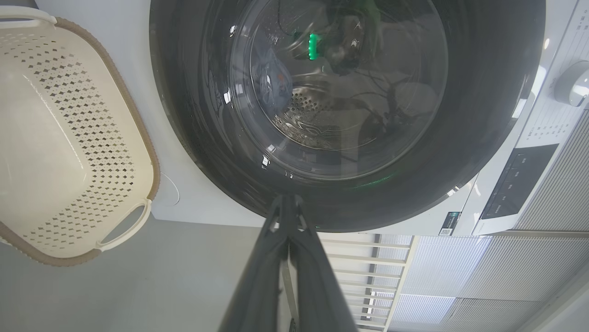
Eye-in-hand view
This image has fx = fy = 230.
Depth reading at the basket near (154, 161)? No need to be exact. Approximately 41 cm.
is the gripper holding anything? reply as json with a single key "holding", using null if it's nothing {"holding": null}
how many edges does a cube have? twelve edges
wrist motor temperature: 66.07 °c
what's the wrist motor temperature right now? the wrist motor is at 66.07 °c.
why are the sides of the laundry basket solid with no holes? they aren't, it's full of small holes
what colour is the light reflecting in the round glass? the light reflecting in the glass is green.
